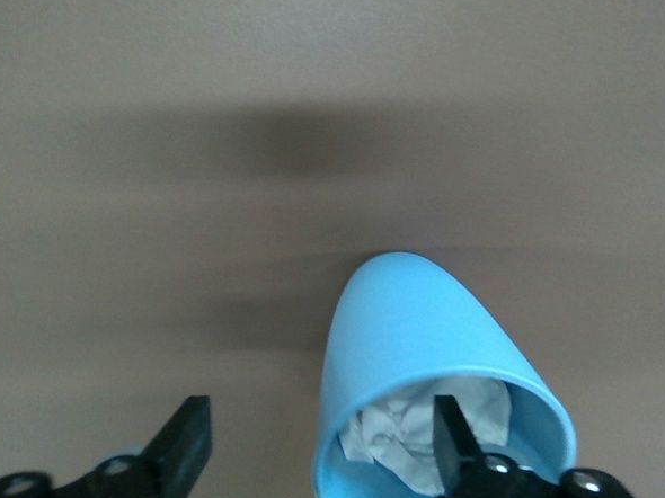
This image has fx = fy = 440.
Q: In the wrist camera's image, what's the vertical gap between the sky-blue cup at <409, 325> and the gripper's pointing direction? Round it. Use a full sentence.
A: In the gripper frame, the vertical correction needed to align with the sky-blue cup at <409, 325> is 4 cm up.
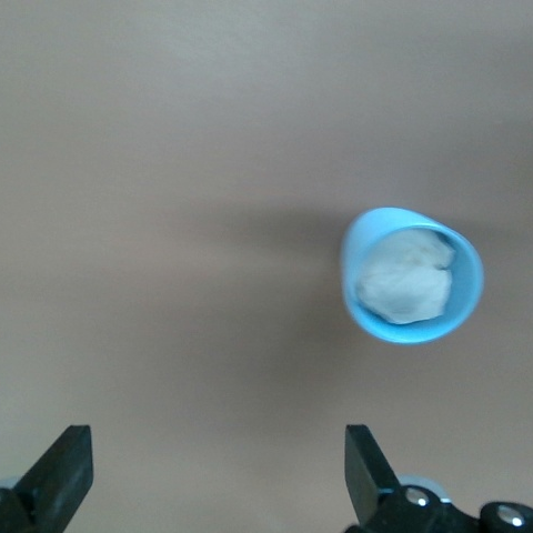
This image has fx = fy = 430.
Q: In the wrist camera's image, what's the vertical gap between the sky-blue cup at <362, 239> and the gripper's pointing direction? Round it. Use a full sentence.
A: In the gripper frame, the vertical correction needed to align with the sky-blue cup at <362, 239> is 7 cm up.
